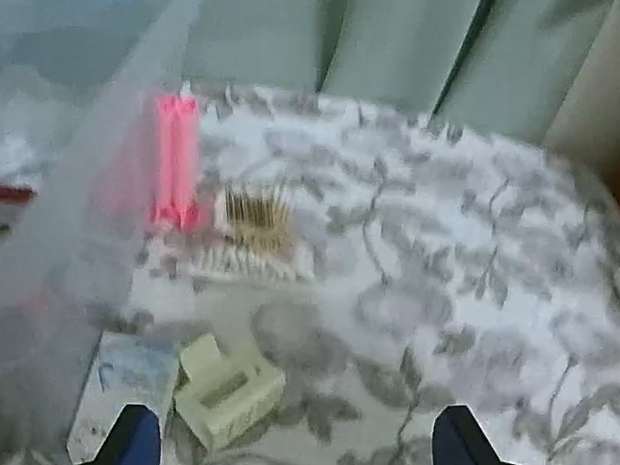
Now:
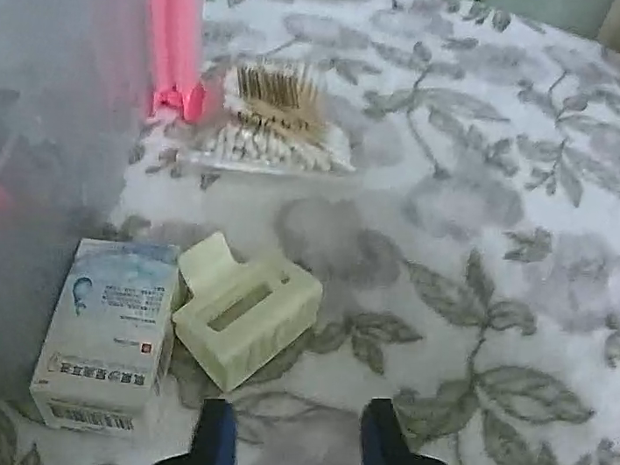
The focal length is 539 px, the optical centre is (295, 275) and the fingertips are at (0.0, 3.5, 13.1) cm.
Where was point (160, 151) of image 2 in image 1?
[161, 257]
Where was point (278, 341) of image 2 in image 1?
[252, 416]
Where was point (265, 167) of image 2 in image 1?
[245, 277]
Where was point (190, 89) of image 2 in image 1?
[186, 207]
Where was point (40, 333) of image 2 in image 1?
[73, 403]
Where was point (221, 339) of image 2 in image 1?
[211, 414]
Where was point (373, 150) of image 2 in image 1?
[332, 261]
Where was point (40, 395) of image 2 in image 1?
[75, 451]
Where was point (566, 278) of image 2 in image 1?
[484, 368]
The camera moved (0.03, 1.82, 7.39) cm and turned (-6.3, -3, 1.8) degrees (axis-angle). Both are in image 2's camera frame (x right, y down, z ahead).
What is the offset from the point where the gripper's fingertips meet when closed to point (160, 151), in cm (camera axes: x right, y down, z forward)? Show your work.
Match in image 1: (161, 257)
Lens distortion: too large to triangulate
Depth ≈ 28.3 cm
Right of the camera ≈ -7.4 cm
Down from the camera ≈ -6.8 cm
From the fingertips = (right, down, depth) - fingertips = (-7.4, -6.8, 28.3) - (0.0, 3.5, 13.1) = (-7.4, -10.3, 15.2) cm
Would closing now pinch that exact spot? no
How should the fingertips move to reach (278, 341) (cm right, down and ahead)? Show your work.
Match in image 1: (252, 416)
Lens distortion: too large to triangulate
Depth ≈ 21.3 cm
Right of the camera = (x - centre x) × depth / focal length = (278 - 295) × 21.3 / 539 = -0.7 cm
Down from the camera = (y - centre y) × depth / focal length = (341 - 275) × 21.3 / 539 = 2.6 cm
From the fingertips = (right, down, depth) - fingertips = (-0.7, 2.6, 21.3) - (0.0, 3.5, 13.1) = (-0.7, -0.9, 8.2) cm
Would closing now pinch that exact spot? no
